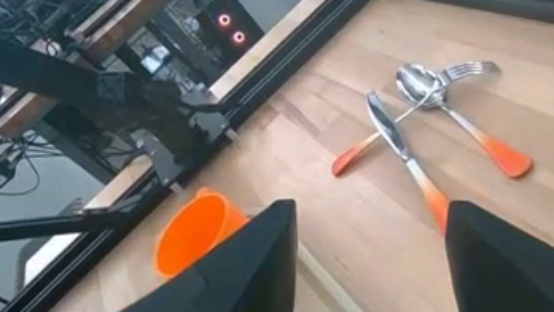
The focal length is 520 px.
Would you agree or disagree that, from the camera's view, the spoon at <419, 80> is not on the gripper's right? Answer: Disagree.
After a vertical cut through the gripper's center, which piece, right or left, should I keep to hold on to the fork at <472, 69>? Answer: Right.
